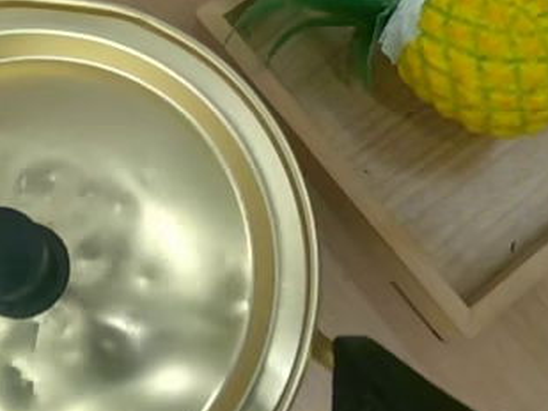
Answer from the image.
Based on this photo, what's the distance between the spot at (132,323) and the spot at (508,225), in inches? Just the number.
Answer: 6.3
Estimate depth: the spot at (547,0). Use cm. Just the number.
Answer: 23.8
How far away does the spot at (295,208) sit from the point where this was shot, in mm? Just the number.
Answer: 207
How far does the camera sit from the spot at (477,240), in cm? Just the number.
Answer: 27.8
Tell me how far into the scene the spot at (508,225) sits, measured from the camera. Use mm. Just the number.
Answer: 280
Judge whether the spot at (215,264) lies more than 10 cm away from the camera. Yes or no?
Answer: Yes
